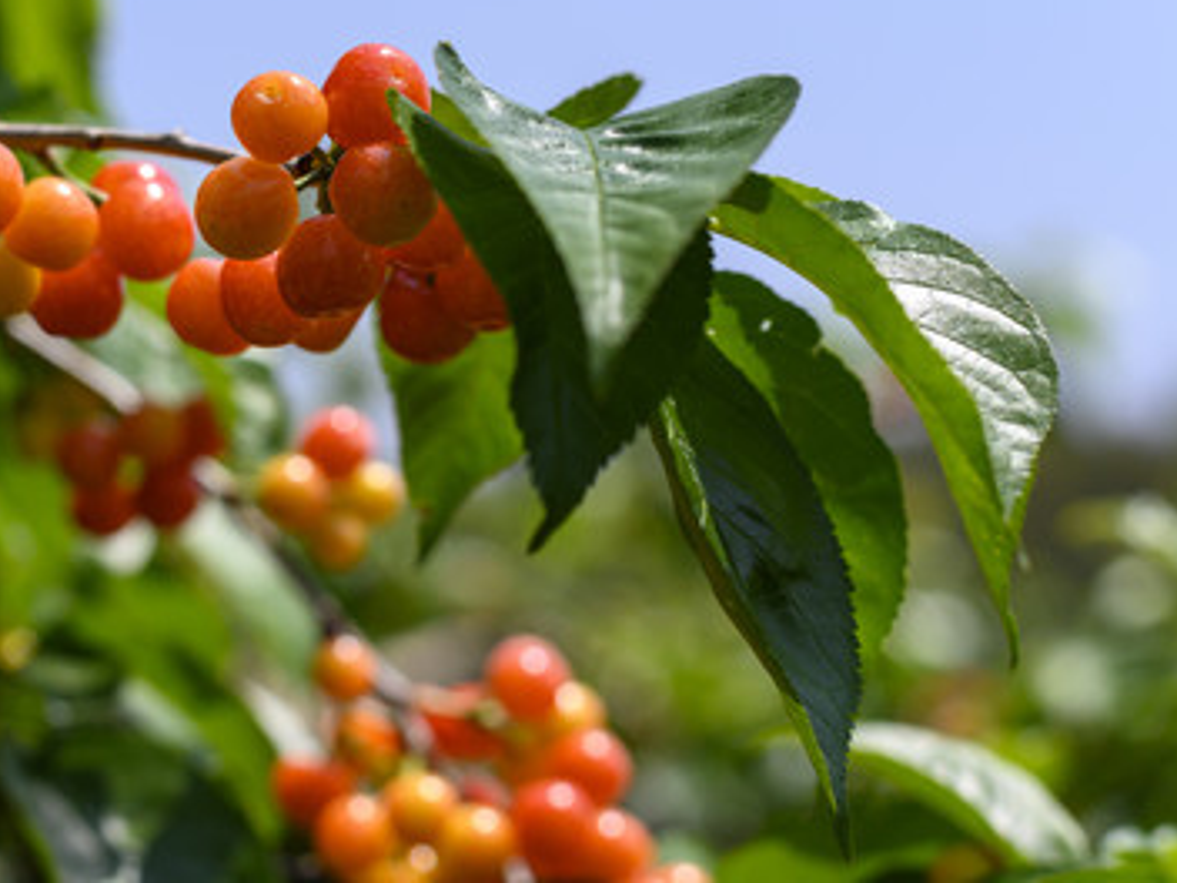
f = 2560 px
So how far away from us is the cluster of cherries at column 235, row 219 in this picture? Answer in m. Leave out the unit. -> 0.362
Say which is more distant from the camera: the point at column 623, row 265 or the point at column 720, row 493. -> point at column 720, row 493
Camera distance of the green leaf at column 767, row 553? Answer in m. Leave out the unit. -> 0.342
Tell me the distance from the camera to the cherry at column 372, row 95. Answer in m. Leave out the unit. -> 0.355
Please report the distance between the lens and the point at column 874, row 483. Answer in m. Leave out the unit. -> 0.365
